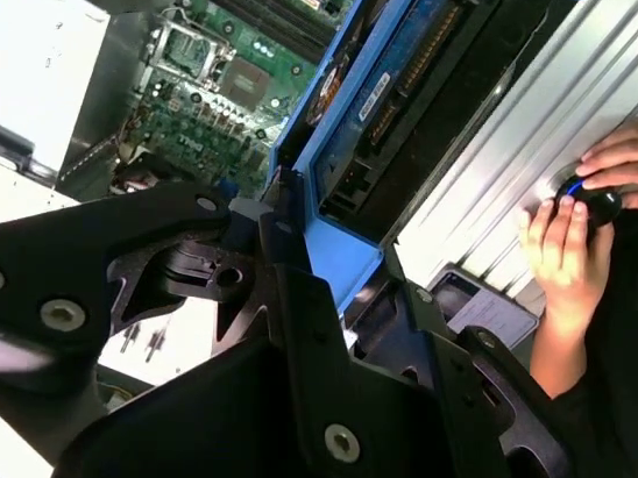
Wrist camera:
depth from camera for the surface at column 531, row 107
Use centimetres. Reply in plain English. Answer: The surface at column 531, row 107 appears at a camera distance of 50.1 centimetres.
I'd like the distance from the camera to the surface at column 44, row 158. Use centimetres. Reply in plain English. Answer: The range from the camera to the surface at column 44, row 158 is 35.2 centimetres.
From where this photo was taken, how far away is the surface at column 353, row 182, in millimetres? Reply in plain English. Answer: In camera coordinates, the surface at column 353, row 182 has a depth of 137 millimetres.
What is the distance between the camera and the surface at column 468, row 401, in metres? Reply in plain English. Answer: The range from the camera to the surface at column 468, row 401 is 0.089 metres.
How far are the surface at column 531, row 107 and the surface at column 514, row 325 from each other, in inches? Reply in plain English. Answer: The actual distance between the surface at column 531, row 107 and the surface at column 514, row 325 is close to 11.3 inches.
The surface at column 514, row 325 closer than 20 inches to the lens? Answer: no
